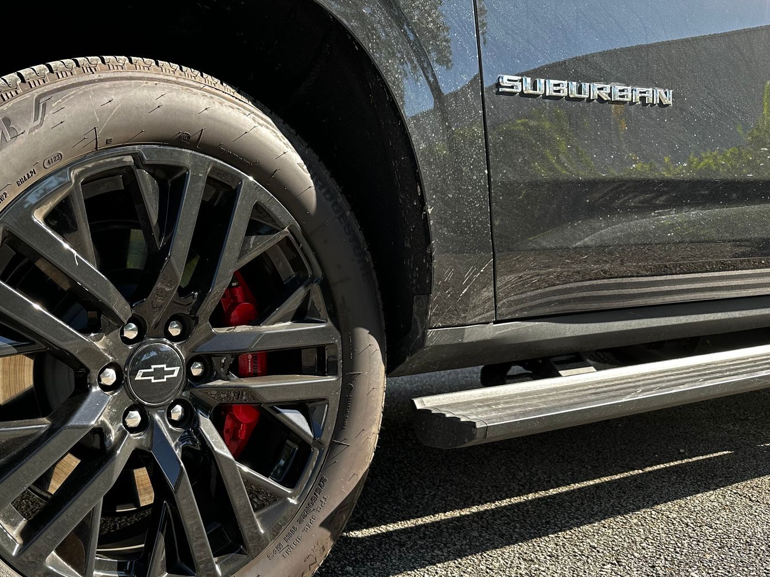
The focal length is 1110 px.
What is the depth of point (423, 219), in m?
1.615
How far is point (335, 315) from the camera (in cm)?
158.8
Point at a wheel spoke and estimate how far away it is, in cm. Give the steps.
Pixel: (177, 248)
Opposite edges: (151, 327), (203, 161)
Size in pixels = √((203 - 151)² + (327 - 161)²) = 174 px
True size ≈ 22.9 cm
Depth = focal length × true size / size in pixels = 1110 × 22.9 / 174 = 146.1 cm
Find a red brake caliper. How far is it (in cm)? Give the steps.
Pixel: (246, 366)
Opposite edges: (239, 454), (241, 276)
Size in pixels = √((241 - 239)² + (454 - 276)²) = 178 px
True size ≈ 27.0 cm
Depth = focal length × true size / size in pixels = 1110 × 27.0 / 178 = 168.4 cm
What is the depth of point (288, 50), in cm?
163.8
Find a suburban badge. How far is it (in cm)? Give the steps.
Pixel: (584, 92)
Opposite edges: (499, 83), (671, 98)
Size in pixels = √((671 - 499)² + (98 - 83)²) = 173 px
True size ≈ 26.2 cm
Depth = focal length × true size / size in pixels = 1110 × 26.2 / 173 = 168.1 cm
